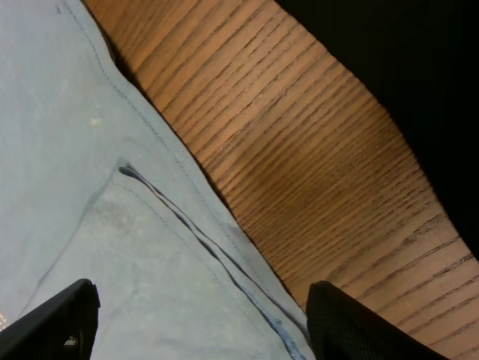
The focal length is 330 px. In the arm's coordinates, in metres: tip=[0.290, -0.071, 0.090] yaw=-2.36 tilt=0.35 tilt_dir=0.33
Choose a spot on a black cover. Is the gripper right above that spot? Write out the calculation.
Black cover: at (431, 53)
Where the gripper would land: (256, 195)
Gap right in the picture ≈ 0.073 m
Gap up in the picture ≈ 0.075 m
Picture right, in the arm's axes = (cos(yaw), sin(yaw)) = (cos(-2.36), sin(-2.36)) = (-0.710, -0.704)
Picture up, in the arm's axes = (-sin(yaw), cos(yaw)) = (0.704, -0.710)
Move = gap right × picture right + gap up × picture up = 0.073 × (-0.710, -0.704) + 0.075 × (0.704, -0.710) = (0.001, -0.105) m
Goal = tip + move = (0.290, -0.071) + (0.001, -0.105) = (0.291, -0.176) m
Distance to move = √(0.001² + (-0.105)²) = 0.105 m
Lined up (within 0.02 m)? 0.105 ≥ 0.02, so no
